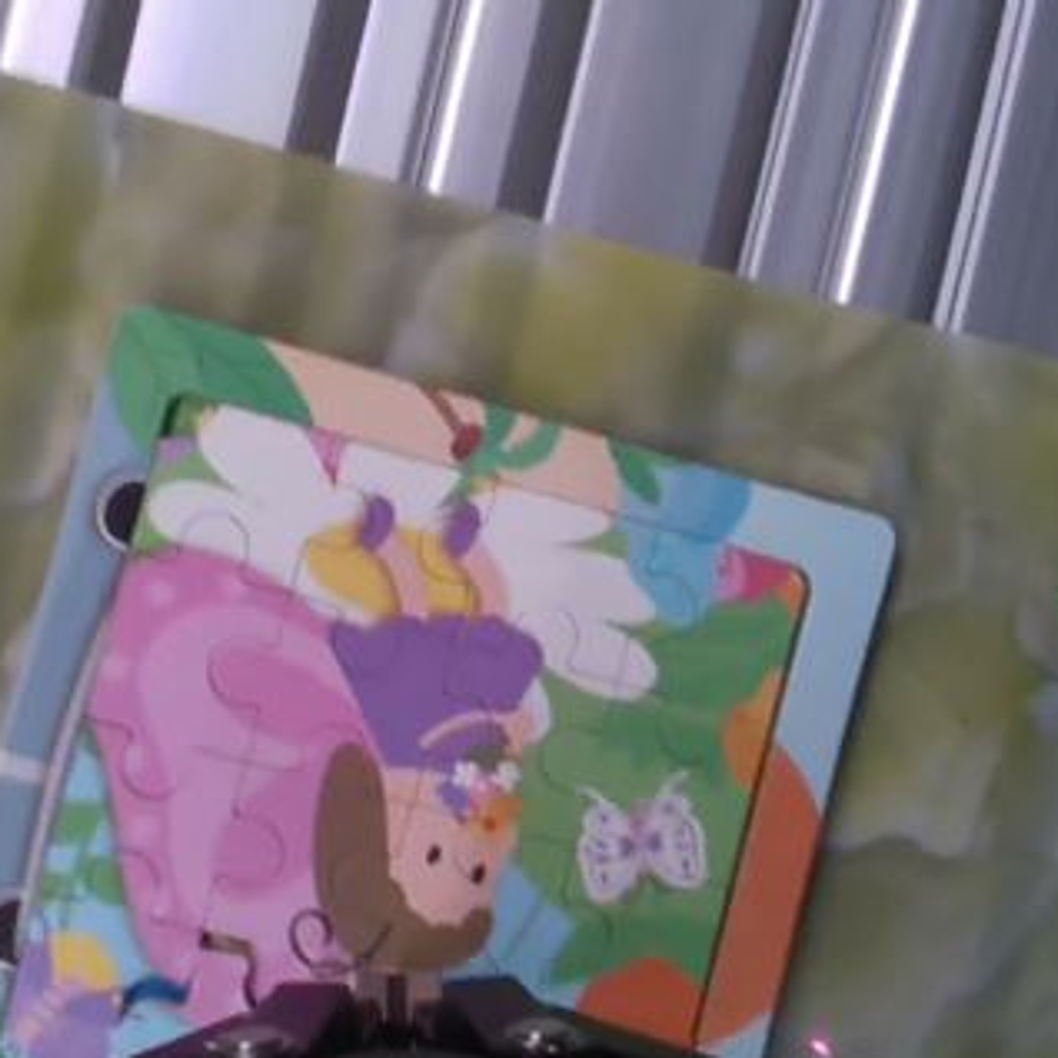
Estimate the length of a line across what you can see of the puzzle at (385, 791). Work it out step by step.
Real span ~ 14.8 cm
Edge pixels: (21, 692), (795, 903)
Apparent span = sqrt((795 - 21)**2 + (903 - 692)**2) = 802 px
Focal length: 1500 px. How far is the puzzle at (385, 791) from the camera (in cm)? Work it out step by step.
Distance = focal length * real span / apparent span = 1500 * 14.8 / 802 = 27.7 cm
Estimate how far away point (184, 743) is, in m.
0.272
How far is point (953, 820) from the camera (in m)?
0.288
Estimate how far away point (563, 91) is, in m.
0.288
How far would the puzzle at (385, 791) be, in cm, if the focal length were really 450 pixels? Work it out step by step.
Distance = focal length * real span / apparent span = 450 * 14.8 / 802 = 8.3 cm
